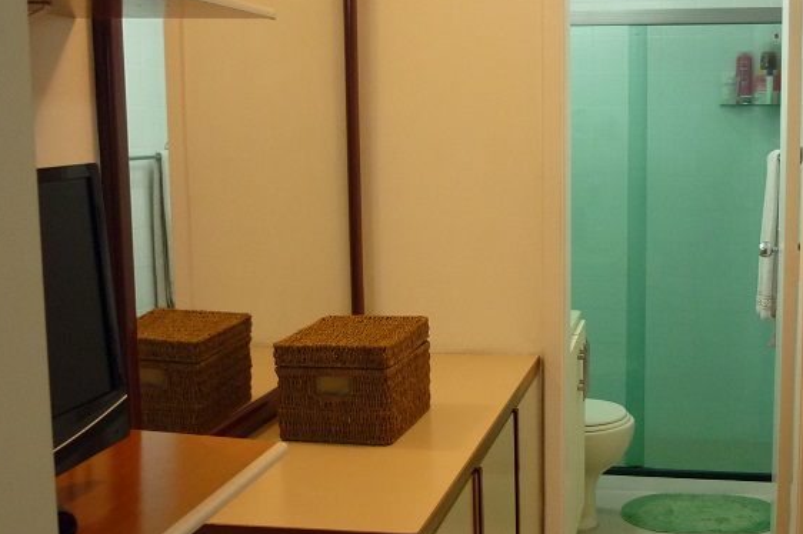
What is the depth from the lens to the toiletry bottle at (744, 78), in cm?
468.1
